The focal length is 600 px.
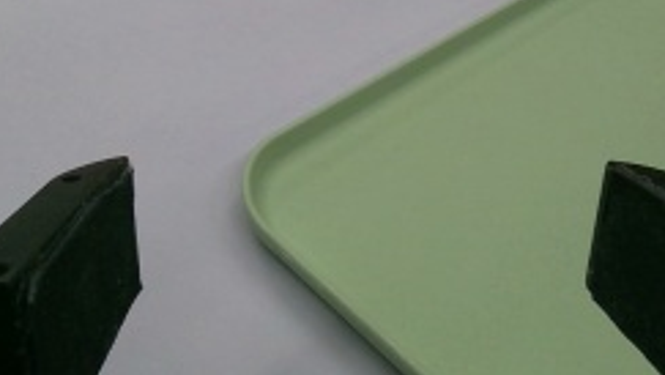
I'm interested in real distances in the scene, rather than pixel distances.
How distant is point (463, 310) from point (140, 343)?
0.104 metres

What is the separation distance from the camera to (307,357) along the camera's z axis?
0.184 m

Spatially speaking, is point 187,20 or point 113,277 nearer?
point 113,277

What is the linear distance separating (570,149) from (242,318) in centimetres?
16.0

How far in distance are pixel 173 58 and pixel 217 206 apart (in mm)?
95

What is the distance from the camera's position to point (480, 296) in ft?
0.665

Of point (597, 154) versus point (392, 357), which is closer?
point (392, 357)

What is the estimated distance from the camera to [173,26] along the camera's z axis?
0.970 ft

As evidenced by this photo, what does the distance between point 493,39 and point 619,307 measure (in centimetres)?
23.6

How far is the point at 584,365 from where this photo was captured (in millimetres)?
190

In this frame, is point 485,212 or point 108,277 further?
point 485,212

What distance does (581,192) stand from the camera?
9.55 inches

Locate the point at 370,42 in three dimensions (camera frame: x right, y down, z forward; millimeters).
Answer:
(19, -74, 302)

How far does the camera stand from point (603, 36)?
326 mm

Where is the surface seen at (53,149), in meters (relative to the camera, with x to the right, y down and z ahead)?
(-0.112, -0.015, 0.232)

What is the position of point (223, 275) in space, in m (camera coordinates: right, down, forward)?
(-0.037, 0.030, 0.201)

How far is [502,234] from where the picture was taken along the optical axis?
0.731ft

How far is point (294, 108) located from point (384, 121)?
0.040m

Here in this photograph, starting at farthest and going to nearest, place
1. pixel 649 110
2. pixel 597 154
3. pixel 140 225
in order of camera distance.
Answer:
pixel 649 110 → pixel 597 154 → pixel 140 225

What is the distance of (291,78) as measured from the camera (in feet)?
0.907

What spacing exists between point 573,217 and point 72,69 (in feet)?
0.734

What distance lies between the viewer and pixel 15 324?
0.062 metres

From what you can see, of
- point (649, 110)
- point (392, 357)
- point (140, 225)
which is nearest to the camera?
point (392, 357)
